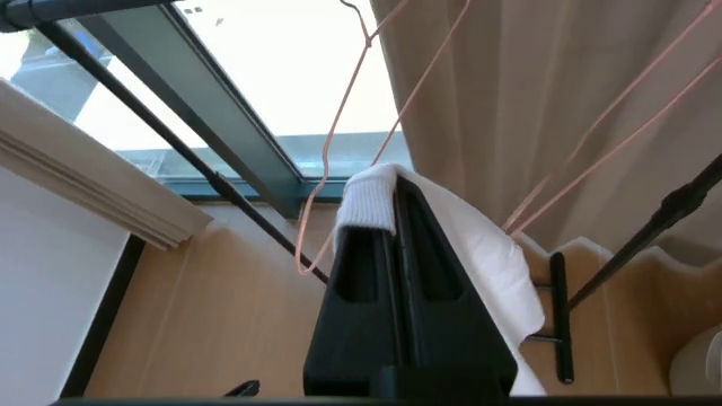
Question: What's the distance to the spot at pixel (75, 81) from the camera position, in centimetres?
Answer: 121.9 centimetres

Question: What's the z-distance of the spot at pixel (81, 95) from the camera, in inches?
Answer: 49.0 inches

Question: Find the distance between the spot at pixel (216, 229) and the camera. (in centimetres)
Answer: 167.2 centimetres

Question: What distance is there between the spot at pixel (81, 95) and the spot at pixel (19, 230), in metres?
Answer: 0.516 metres

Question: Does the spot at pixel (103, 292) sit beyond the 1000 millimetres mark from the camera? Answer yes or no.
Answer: yes

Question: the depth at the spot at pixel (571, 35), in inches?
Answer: 20.6 inches

